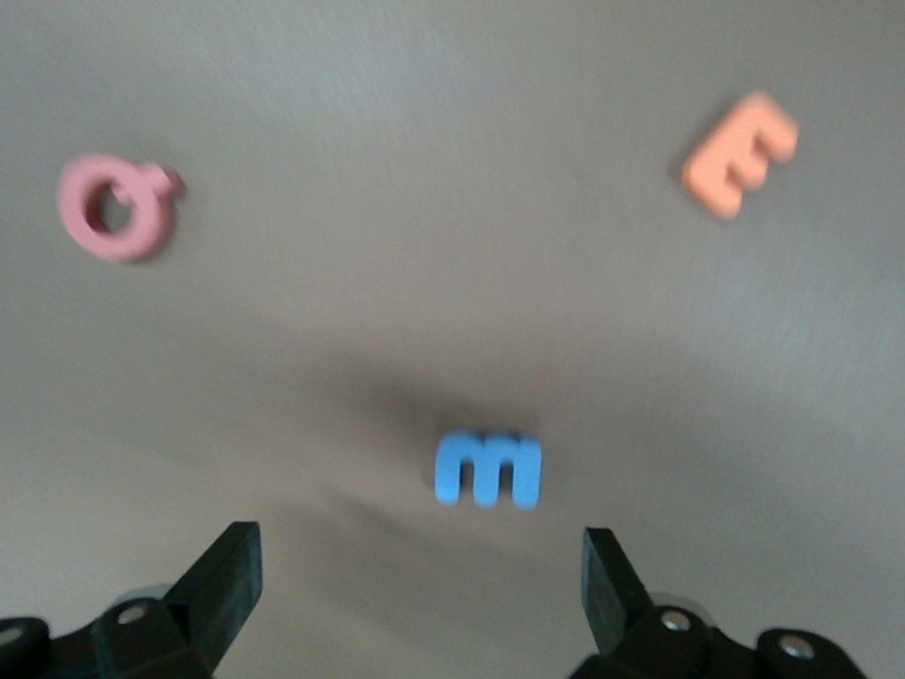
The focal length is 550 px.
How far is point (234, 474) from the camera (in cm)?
20.3
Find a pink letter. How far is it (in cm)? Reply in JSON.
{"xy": [115, 208], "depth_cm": 18.2}
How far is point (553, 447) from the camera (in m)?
0.20
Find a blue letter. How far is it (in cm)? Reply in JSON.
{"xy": [488, 468], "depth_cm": 19.3}
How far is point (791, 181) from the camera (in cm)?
18.0
